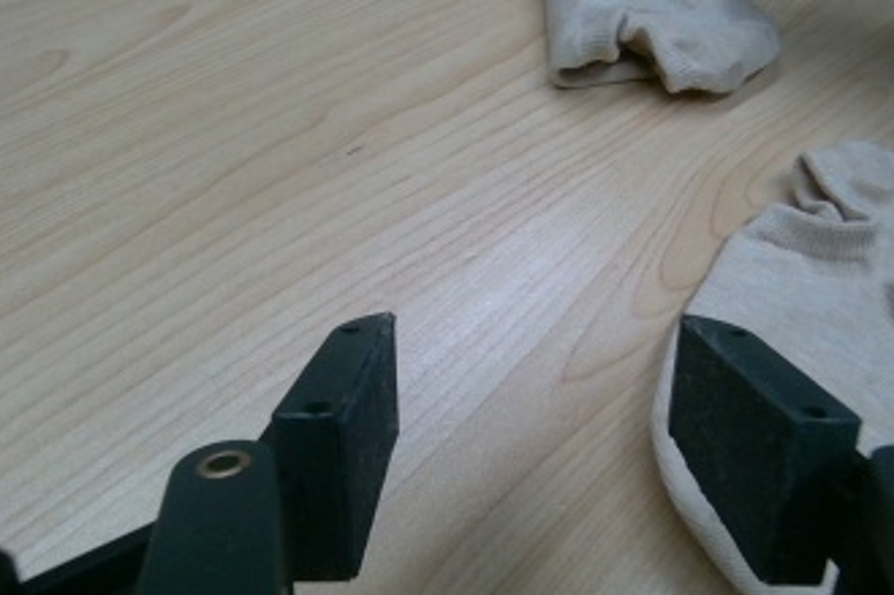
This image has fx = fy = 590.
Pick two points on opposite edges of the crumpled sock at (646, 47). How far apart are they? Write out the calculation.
True size ≈ 9.6 cm
Endpoints: (550, 47), (778, 47)
Size in pixels = 778 − 550 = 228 px
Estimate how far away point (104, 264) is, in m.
0.17
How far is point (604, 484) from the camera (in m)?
0.14
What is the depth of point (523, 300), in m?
0.17
